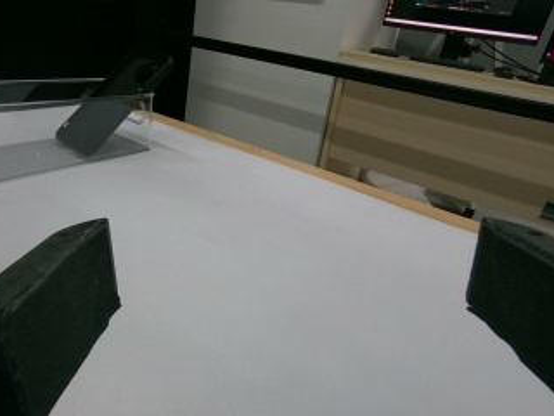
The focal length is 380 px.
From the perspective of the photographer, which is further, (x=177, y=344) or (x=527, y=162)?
(x=527, y=162)

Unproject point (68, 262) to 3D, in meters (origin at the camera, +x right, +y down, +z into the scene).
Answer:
(-0.040, 0.010, 0.070)

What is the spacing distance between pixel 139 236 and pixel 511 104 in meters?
1.015

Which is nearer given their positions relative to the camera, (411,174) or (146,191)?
(146,191)

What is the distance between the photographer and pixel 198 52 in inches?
69.28

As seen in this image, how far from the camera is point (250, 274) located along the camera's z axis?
284 millimetres

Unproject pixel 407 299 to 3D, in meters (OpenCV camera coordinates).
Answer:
(0.099, 0.069, 0.290)

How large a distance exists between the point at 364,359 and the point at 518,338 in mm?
161

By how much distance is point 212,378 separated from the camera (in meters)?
0.195

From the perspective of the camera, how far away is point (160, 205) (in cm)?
35.9

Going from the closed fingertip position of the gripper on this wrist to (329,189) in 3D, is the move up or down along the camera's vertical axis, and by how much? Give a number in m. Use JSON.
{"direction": "up", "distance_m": 0.029}

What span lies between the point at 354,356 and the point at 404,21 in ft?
5.863

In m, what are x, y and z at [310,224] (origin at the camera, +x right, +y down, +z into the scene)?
(0.033, 0.016, 0.376)

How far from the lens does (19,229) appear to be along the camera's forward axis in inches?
11.17

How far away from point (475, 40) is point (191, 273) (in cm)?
197.5

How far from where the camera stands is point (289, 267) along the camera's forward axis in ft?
0.988

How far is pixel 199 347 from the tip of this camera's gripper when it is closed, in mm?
133

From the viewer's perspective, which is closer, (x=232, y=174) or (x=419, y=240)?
(x=419, y=240)

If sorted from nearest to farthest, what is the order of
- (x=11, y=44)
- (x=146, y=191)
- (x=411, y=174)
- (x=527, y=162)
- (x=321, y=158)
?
(x=146, y=191)
(x=11, y=44)
(x=527, y=162)
(x=411, y=174)
(x=321, y=158)

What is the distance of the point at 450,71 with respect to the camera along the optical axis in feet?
4.232

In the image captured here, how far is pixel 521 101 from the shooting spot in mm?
966

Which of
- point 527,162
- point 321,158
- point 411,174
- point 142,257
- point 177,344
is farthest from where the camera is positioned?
point 321,158

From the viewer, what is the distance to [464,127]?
133.0 centimetres

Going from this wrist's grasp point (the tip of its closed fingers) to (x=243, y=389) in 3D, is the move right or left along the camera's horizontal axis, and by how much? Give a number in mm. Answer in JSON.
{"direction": "left", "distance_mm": 21}

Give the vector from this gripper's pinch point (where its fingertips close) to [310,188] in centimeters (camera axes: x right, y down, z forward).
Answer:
(3.7, -3.1, 34.8)

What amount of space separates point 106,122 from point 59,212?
0.479ft

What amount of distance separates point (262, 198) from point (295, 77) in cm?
126.2
